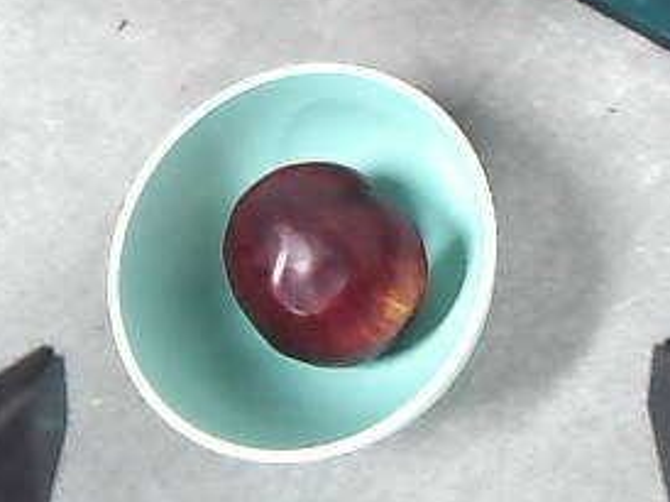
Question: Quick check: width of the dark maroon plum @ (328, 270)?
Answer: 0.062 m.

